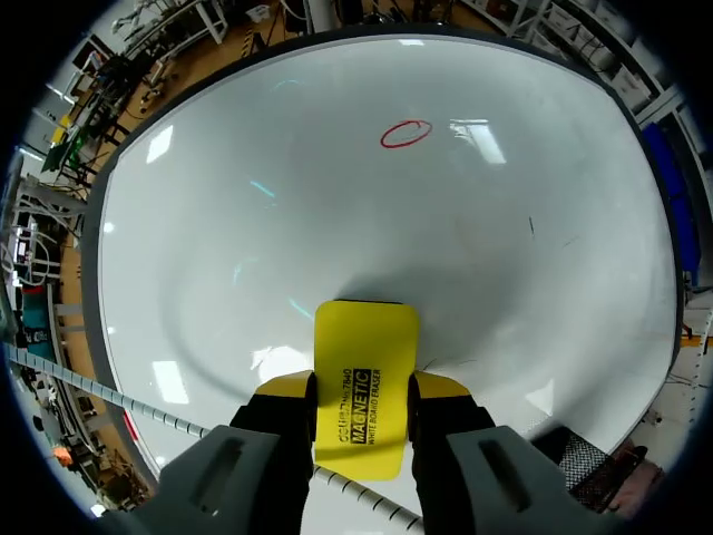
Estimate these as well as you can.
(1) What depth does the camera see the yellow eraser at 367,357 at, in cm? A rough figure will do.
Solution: The depth is 10 centimeters.
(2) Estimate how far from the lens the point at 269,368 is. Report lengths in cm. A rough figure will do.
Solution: Around 13 centimeters.
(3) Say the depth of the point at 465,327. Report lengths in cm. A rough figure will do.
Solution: Looks like 13 centimeters.
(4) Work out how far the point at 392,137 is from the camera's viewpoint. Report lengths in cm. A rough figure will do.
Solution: Somewhere near 14 centimeters.
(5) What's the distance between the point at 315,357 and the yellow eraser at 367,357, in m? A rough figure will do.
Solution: Around 0.02 meters, point to point.
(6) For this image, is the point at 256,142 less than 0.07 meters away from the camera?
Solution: no
